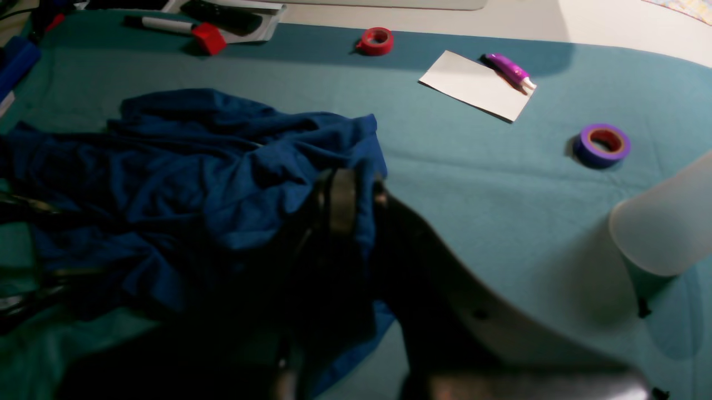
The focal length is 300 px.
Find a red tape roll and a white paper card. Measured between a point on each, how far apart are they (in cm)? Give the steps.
Red tape roll: pixel (375, 40), depth ~ 45.5 cm
White paper card: pixel (478, 84), depth ~ 40.4 cm
Difference across the image ~ 15.9 cm
Depth difference = 45.5 - 40.4 = 5.1 cm
Distance = sqrt(difference across the image**2 + depth difference**2) = sqrt(15.9**2 + 5.1**2) = 16.7 cm
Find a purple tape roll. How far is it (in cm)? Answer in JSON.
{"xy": [603, 145], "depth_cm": 34.3}
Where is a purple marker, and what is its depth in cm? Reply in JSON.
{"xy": [509, 69], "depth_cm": 40.1}
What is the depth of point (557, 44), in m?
0.43
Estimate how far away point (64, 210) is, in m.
0.33
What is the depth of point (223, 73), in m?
0.44
